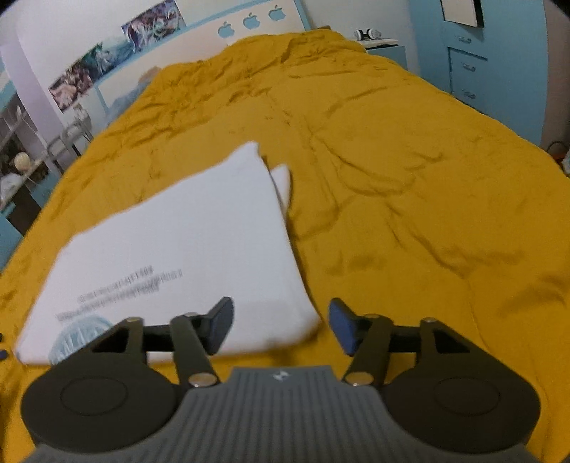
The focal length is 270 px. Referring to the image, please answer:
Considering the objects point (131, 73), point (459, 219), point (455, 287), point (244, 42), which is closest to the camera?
point (455, 287)

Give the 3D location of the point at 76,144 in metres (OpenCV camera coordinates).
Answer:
(-1.498, -0.707, 1.422)

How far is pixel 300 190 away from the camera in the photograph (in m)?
0.315

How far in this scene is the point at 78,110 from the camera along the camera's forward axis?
1.474 meters

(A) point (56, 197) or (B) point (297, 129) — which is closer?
(B) point (297, 129)

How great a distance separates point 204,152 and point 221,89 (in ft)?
2.166

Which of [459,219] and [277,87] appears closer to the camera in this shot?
[459,219]

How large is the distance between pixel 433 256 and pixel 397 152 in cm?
17.4

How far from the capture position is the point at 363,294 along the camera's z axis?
18.8cm

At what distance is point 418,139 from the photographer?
313mm

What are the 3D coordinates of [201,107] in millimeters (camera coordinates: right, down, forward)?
(-297, -495, 865)

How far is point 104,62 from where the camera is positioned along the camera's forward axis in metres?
1.281

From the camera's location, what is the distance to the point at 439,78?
1.382m

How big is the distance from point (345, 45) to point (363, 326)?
128.7 centimetres

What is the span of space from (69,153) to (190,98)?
1235 millimetres

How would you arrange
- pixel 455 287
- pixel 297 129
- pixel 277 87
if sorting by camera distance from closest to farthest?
1. pixel 455 287
2. pixel 297 129
3. pixel 277 87

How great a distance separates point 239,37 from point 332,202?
1.665m

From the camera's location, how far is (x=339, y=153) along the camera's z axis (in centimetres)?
34.2

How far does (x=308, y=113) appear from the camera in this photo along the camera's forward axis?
482 millimetres

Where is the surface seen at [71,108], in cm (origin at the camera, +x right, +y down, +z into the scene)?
(-169.7, -107.6, 144.1)

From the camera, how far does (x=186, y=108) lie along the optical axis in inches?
39.68

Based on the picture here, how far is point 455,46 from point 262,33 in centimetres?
122.7

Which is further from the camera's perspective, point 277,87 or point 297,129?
point 277,87
